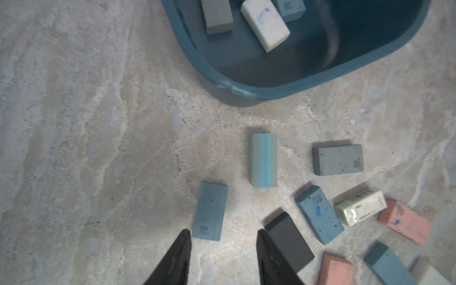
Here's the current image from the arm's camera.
Operator: Before approaching the box near [247, 92], how far must I move horizontally and vertically to be lined up, in millimetres?
Robot: right 11 mm; up 73 mm
Operator: Forward distance along the gripper's pointing direction, fingertips to the box near [247, 92], in millimetres?
Robot: 23 mm
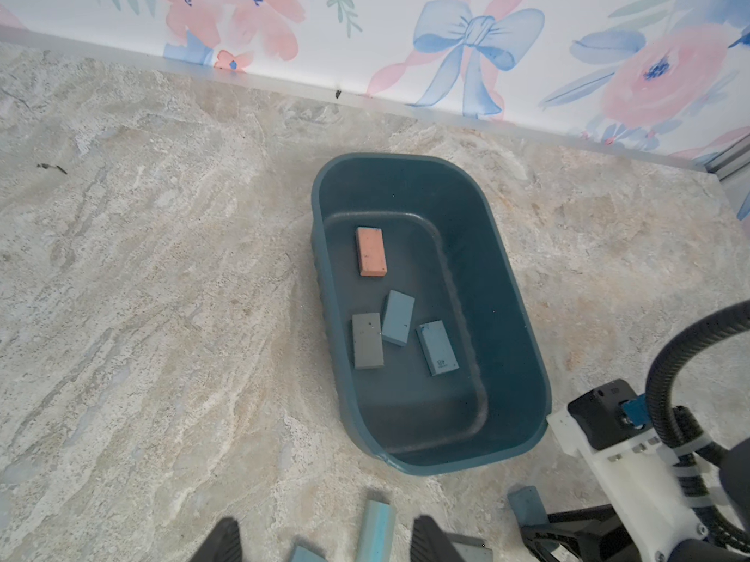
Operator: Forward distance along the gripper's pointing direction, fingertips to the eraser near [528, 504], in millimetres?
Robot: 151 mm
